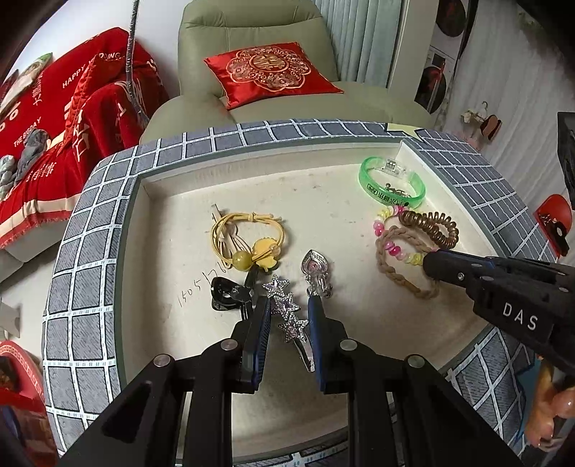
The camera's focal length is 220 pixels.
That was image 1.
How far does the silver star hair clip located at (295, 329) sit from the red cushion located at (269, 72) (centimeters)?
79.7 cm.

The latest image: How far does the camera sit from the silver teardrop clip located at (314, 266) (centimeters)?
14.6 cm.

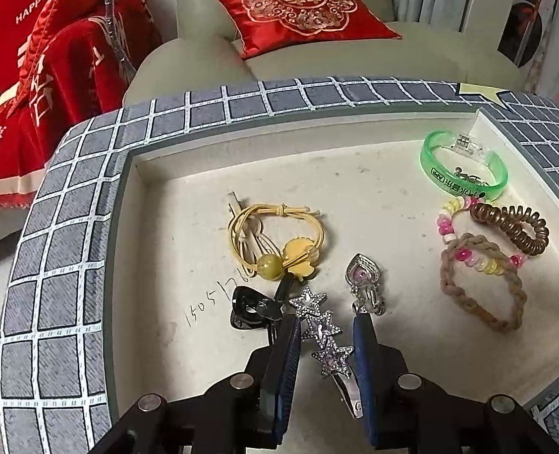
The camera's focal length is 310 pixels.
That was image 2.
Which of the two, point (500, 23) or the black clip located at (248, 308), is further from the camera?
Point (500, 23).

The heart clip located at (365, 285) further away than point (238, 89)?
No.

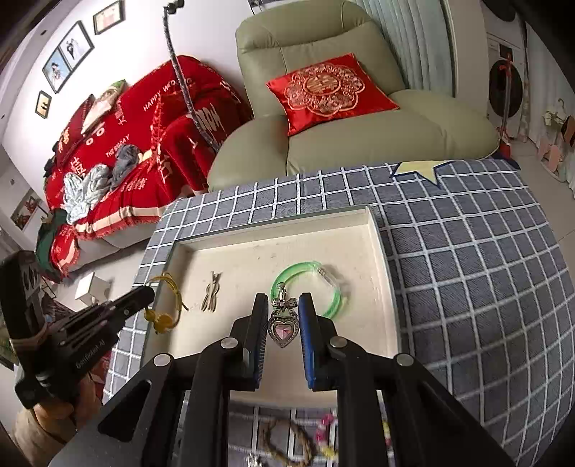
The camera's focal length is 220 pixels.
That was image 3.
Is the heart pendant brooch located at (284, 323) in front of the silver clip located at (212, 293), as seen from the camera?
Yes.

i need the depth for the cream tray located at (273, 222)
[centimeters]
28.1 cm.

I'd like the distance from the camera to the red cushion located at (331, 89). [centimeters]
63.8 cm.

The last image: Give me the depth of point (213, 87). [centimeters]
103.9 cm.

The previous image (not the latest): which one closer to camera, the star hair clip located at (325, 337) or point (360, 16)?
The star hair clip located at (325, 337).

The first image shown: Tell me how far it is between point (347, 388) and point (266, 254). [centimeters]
9.8 cm.

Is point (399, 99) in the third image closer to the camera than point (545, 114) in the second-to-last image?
No.

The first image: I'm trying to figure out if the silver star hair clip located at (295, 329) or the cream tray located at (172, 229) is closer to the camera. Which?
The silver star hair clip.

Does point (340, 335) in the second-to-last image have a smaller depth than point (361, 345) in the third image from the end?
No.

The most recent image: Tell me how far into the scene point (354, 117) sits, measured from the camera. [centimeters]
61.6 cm.

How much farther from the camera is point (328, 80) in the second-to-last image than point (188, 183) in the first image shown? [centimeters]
12.8 cm.

